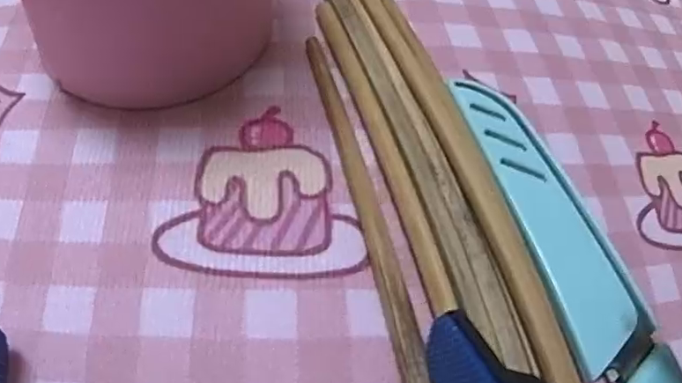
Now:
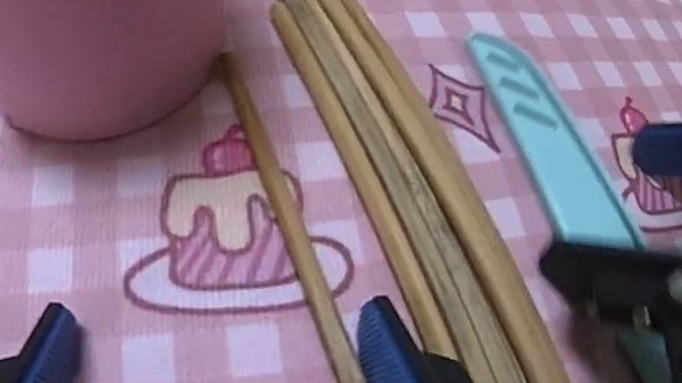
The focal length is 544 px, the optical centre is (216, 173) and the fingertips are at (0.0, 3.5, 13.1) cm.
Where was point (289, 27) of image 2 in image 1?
[333, 25]
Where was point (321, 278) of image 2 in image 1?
[343, 254]
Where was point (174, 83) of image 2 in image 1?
[219, 64]
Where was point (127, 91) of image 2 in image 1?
[174, 67]
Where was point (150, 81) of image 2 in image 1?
[198, 56]
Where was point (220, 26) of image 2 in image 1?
[268, 19]
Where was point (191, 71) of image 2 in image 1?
[237, 55]
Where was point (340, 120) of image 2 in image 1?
[374, 111]
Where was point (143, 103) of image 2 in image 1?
[188, 79]
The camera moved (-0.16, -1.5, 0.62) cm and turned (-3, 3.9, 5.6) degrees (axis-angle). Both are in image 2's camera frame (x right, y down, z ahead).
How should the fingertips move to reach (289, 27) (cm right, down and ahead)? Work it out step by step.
Match in image 1: (333, 25)
Lens distortion: small
Corrected for the turn = (333, 25) rotated by (3, -3.9, -5.6) degrees = (280, -13)
Parallax in y = -13 - 27 = -40 px
Pixels from centre = -13 - 173 = -186 px
Depth = (focal length · move down - pixels from centre · move ahead) / parallax = (544 · (-1.5) - (-186) · 0.62) / (-40) = (-816 - (-115.32)) / (-40) = -700.68 / (-40) = 17.5 cm
Right of the camera ≈ 2.4 cm
Down from the camera ≈ -4.9 cm
Offset = (right, down, depth) - fingertips = (2.4, -4.9, 17.5) - (0.0, 3.5, 13.1) = (2.4, -8.4, 4.4) cm
If I closed now, would that point be between the fingertips? no
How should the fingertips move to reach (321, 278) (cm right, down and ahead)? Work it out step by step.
Match in image 1: (343, 254)
Lens distortion: small
Corrected for the turn = (343, 254) rotated by (3, -3.9, -5.6) degrees = (310, 213)
Parallax in y = 213 - 278 = -65 px
Pixels from centre = 213 - 173 = 40 px
Depth = (focal length · move down - pixels from centre · move ahead) / parallax = (544 · (-1.5) - 40 · 0.62) / (-65) = (-816 - 24.8) / (-65) = -840.8 / (-65) = 12.9 cm
Right of the camera ≈ 2.6 cm
Down from the camera ≈ 2.6 cm
Offset = (right, down, depth) - fingertips = (2.6, 2.6, 12.9) - (0.0, 3.5, 13.1) = (2.6, -0.9, -0.2) cm
If I closed now, would that point be between the fingertips? maybe
